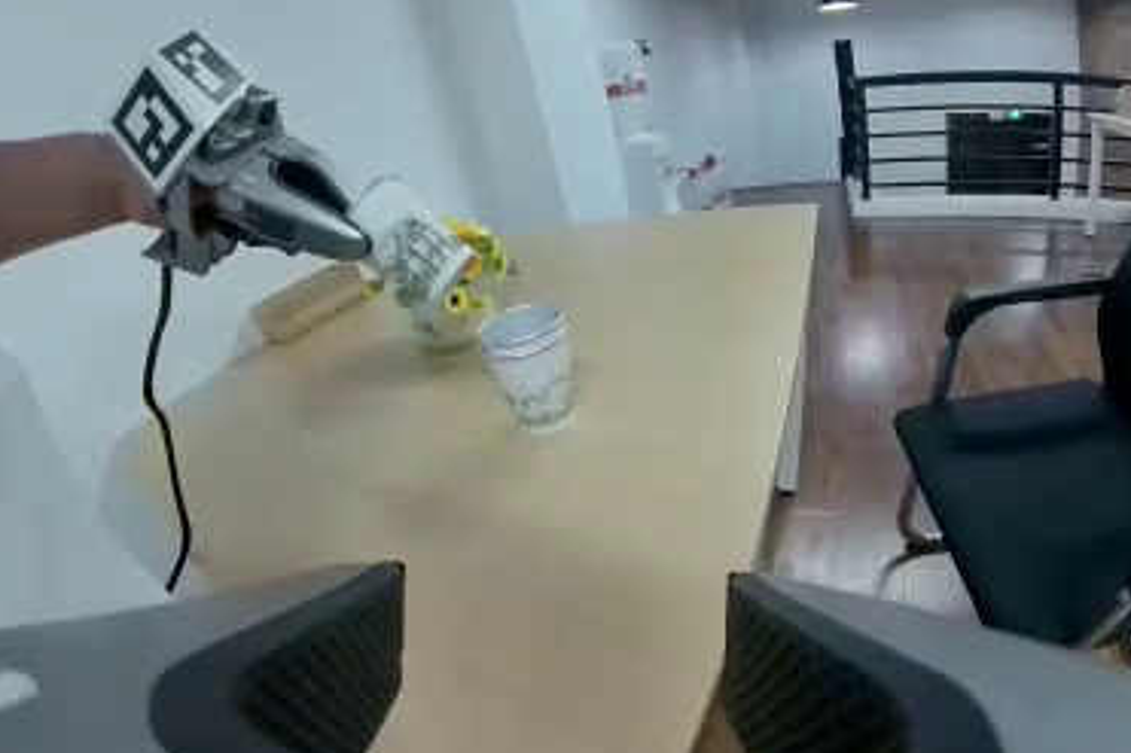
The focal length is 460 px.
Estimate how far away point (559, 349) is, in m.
0.376
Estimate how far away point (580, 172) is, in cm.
150.8
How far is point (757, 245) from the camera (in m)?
0.680
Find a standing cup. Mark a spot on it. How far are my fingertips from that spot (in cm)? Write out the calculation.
Where the fingertips would meet: pixel (531, 567), depth ≈ 10.7 cm
Standing cup: pixel (531, 361), depth ≈ 37.0 cm
Ahead = object depth - fingertip depth = 37.0 - 10.7 = 26.3 cm
Right of the fingertips ≈ -1.6 cm
Down from the fingertips ≈ -4.5 cm
Distance = sqrt(ahead^2 + right^2 + down^2) = sqrt(26.3^2 + (-1.6)^2 + (-4.5)^2) = 26.7 cm
